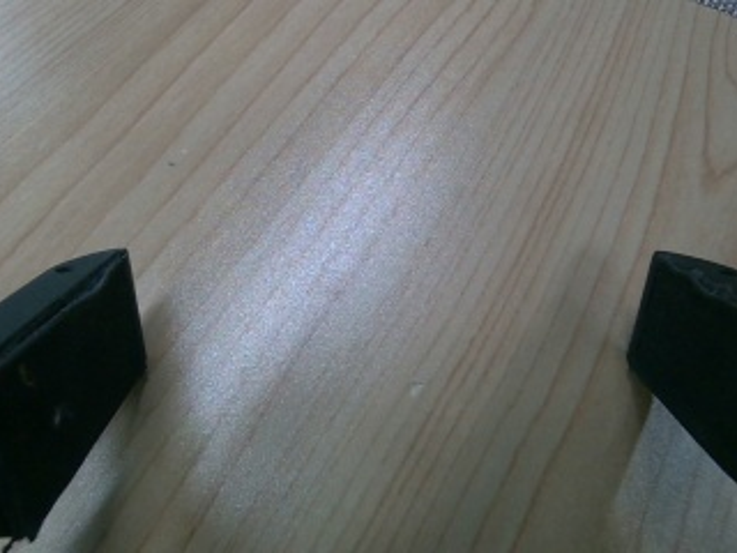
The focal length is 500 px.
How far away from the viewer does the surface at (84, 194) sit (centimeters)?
The surface at (84, 194) sits about 10.8 centimeters away.
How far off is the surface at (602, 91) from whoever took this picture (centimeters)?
It's about 12.5 centimeters away.
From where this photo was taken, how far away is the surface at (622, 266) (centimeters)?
Close to 10.7 centimeters.
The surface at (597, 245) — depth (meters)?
Maybe 0.108 meters.
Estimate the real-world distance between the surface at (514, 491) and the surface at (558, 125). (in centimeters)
They're about 8.3 centimeters apart.
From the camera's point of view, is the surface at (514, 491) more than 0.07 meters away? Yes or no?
yes
